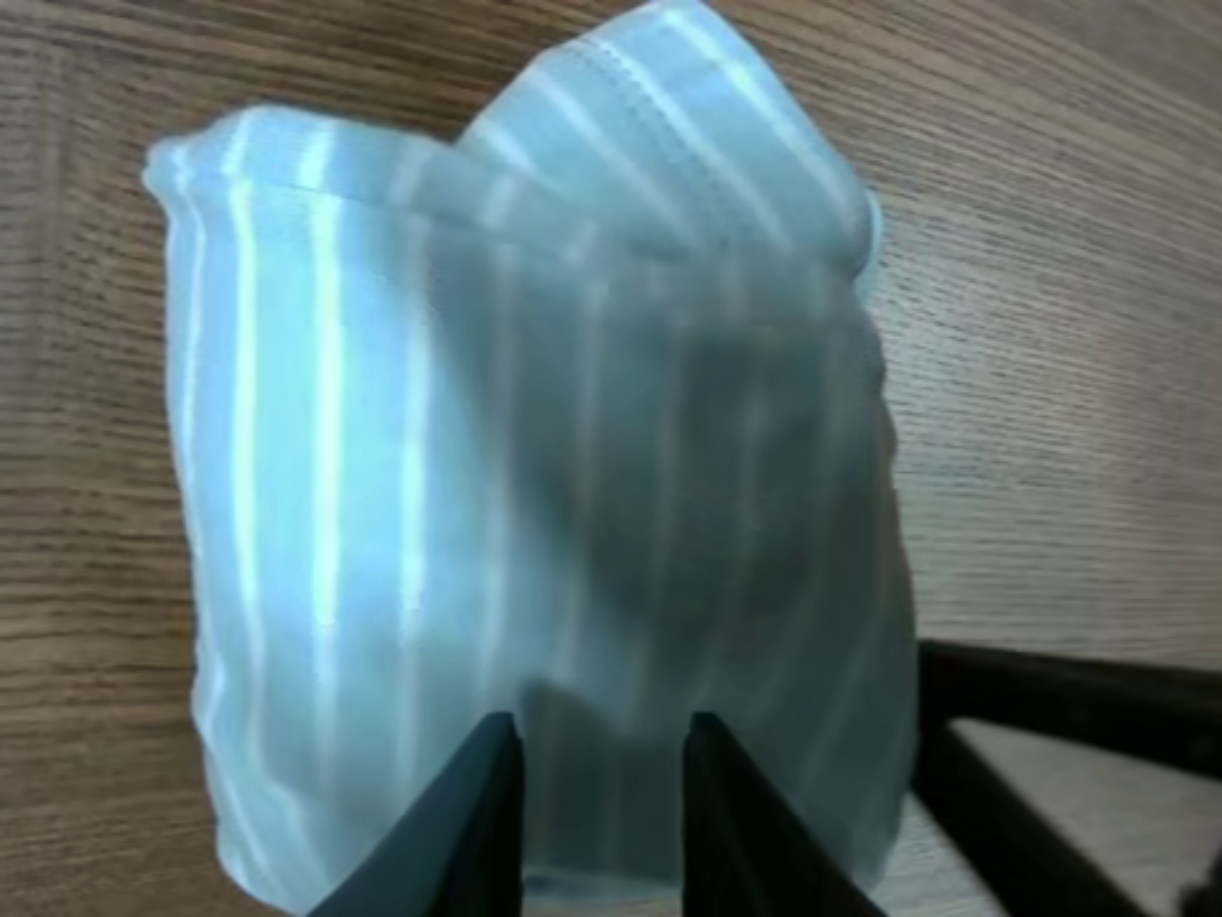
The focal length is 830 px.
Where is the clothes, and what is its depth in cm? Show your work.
Pixel: (535, 431)
Endpoints: (183, 494), (893, 434)
Size in the image = √((893 − 183)² + (494 − 434)²) = 713 px
Actual size ≈ 9.1 cm
Distance = focal length × actual size ÷ size in the image = 830 × 9.1 ÷ 713 = 10.6 cm
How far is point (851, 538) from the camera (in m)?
0.109
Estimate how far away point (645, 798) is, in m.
0.108
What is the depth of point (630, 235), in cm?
10.1
